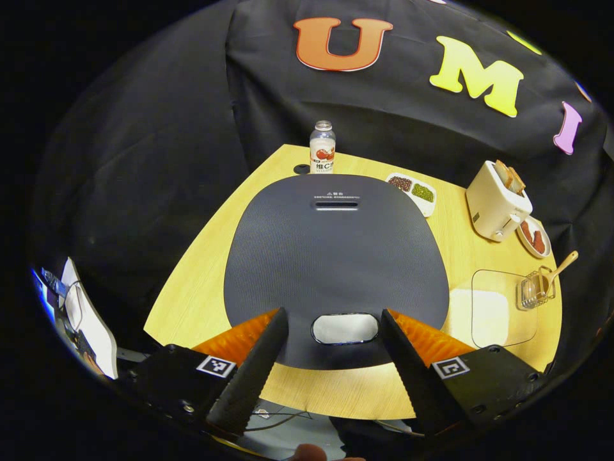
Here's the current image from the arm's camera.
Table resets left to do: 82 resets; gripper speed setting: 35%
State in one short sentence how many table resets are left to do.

There are 82 resets left to do.

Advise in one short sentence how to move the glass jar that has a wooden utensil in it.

Grip the jar gently around its body and keep it upright so the utensil doesn't fall out.

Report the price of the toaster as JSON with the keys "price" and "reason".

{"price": null, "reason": "The photo can't show what the toaster cost."}

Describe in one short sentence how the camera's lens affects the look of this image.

The wide fisheye-style lens bends straight lines and leaves the corners of the image dark.

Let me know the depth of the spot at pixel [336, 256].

about 171mm

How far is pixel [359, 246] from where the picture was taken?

about 175mm

